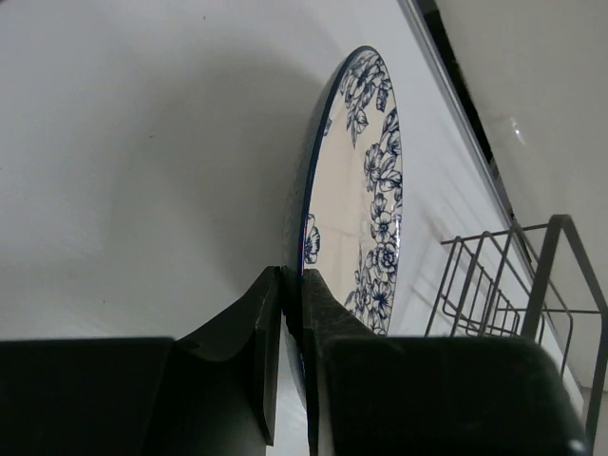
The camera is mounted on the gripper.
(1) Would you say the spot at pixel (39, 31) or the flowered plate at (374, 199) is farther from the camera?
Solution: the flowered plate at (374, 199)
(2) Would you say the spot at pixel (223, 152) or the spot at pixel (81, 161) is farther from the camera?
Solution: the spot at pixel (223, 152)
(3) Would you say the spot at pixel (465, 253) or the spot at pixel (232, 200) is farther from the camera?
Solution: the spot at pixel (465, 253)
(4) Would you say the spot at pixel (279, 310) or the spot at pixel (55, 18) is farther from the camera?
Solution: the spot at pixel (55, 18)
